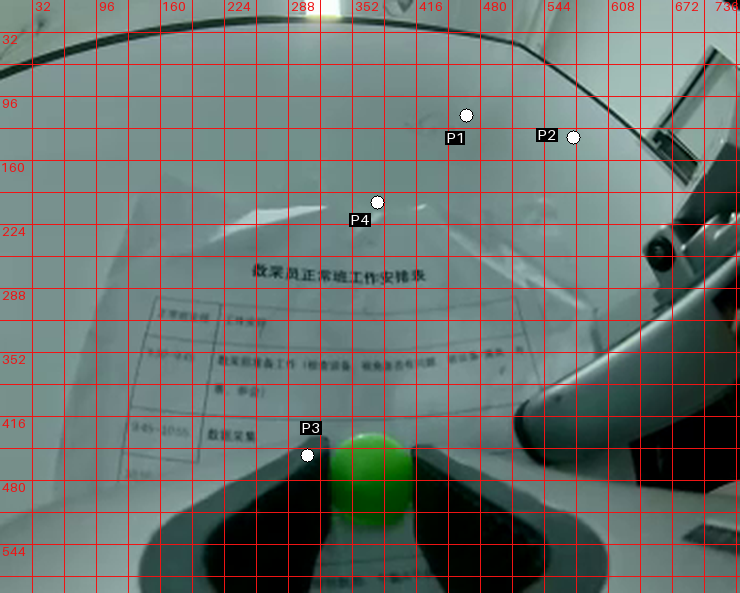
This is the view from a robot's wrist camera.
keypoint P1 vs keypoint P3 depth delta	6.3 inches
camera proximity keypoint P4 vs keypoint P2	keypoint P4
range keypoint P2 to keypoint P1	5.8 inches
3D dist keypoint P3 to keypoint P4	5.0 inches
